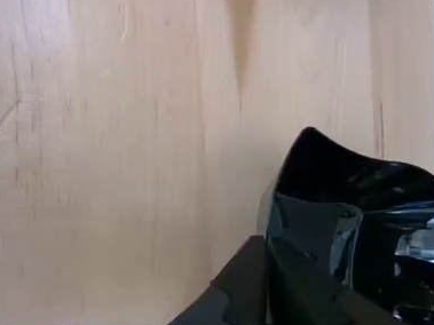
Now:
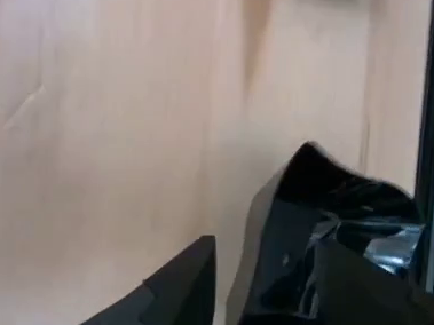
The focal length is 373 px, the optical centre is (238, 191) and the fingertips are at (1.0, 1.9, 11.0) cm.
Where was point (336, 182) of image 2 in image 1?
[348, 170]
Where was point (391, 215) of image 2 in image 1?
[418, 201]
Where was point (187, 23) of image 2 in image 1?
[168, 20]
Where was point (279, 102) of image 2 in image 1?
[278, 94]
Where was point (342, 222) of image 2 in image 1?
[365, 214]
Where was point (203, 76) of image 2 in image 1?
[191, 74]
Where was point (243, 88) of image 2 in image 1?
[236, 83]
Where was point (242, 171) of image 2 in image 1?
[245, 173]
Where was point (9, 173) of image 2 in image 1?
out of view
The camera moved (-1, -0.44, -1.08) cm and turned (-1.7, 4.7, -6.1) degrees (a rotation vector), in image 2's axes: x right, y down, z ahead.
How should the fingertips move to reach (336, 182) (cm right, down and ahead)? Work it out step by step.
Match in image 1: (348, 170)
Lens distortion: small
Without the rotation = (348, 170) rotated by (1.7, -4.7, 6.1) degrees = (318, 169)
Parallax in x = 318 - 336 = -18 px
Pixels from centre = 318 - 238 = 80 px
Depth = (focal length * move right - pixels from centre * move ahead) / parallax = (373 * (-1) - 80 * (-1.08)) / (-18) = (-373 - (-86.4)) / (-18) = -286.6 / (-18) = 15.9 cm
Right of the camera = (x - centre x) * depth / focal length = (336 - 238) * 15.9 / 373 = 4.2 cm
Down from the camera = (y - centre y) * depth / focal length = (182 - 191) * 15.9 / 373 = -0.4 cm
From the fingertips = (right, down, depth) - fingertips = (4.2, -0.4, 15.9) - (1.0, 1.9, 11.0) = (3.2, -2.3, 4.9) cm
Would closing now pinch that exact spot? no
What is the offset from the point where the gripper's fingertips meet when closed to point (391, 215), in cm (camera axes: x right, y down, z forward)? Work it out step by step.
Match in image 1: (418, 201)
Lens distortion: small, but the parallax is too slight for a reliable depth
Depth: about 16.6 cm
Right of the camera = (x - centre x) * depth / focal length = (391 - 238) * 16.6 / 373 = 6.8 cm
Down from the camera = (y - centre y) * depth / focal length = (215 - 191) * 16.6 / 373 = 1.1 cm
From the fingertips = (right, down, depth) - fingertips = (6.8, 1.1, 16.6) - (1.0, 1.9, 11.0) = (5.8, -0.8, 5.6) cm
Would closing now pinch that exact spot? no
